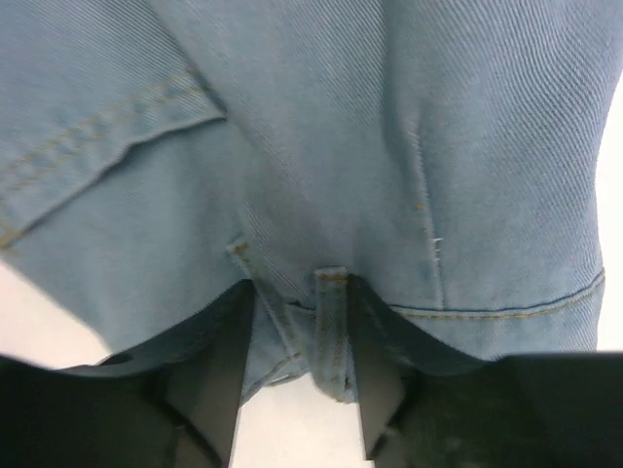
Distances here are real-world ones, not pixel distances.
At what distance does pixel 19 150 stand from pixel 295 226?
10.0 cm

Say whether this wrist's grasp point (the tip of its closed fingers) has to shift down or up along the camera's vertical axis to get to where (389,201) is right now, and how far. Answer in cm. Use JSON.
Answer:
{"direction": "up", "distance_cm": 3.1}

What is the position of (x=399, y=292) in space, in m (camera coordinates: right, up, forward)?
(0.030, -0.019, 0.134)

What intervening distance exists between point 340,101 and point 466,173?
0.142 ft

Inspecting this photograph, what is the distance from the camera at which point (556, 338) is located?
0.426ft

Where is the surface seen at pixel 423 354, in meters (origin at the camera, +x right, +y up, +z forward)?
(0.022, -0.023, 0.075)

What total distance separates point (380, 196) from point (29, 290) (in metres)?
0.152

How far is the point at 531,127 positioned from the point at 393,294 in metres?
0.067

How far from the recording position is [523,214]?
0.382 ft

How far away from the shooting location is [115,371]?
0.204 ft

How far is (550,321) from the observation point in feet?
0.418

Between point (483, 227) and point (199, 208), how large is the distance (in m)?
0.098

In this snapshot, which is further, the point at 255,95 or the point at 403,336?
the point at 255,95

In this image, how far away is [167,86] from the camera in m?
0.125

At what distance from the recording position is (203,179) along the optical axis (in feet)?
0.452

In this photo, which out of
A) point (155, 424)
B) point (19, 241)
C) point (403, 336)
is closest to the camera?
point (155, 424)

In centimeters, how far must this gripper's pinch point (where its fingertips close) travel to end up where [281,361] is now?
3.5

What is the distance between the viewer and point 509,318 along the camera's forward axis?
0.128 m

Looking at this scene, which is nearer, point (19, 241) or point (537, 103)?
point (537, 103)

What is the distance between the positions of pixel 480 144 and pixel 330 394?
0.113m

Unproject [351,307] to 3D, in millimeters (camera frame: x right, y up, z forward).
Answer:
(13, -23, 128)

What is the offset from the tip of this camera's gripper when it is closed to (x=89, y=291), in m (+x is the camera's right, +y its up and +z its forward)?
(-0.085, -0.002, 0.004)

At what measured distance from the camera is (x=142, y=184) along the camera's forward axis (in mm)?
138

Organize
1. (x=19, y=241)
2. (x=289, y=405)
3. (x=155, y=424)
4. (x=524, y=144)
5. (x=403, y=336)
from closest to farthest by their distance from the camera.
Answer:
(x=155, y=424)
(x=403, y=336)
(x=524, y=144)
(x=19, y=241)
(x=289, y=405)

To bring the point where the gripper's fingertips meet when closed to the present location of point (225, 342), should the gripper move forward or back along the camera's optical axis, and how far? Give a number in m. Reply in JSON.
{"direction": "back", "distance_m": 0.051}

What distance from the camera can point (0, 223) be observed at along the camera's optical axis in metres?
0.139

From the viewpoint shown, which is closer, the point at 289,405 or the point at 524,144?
the point at 524,144
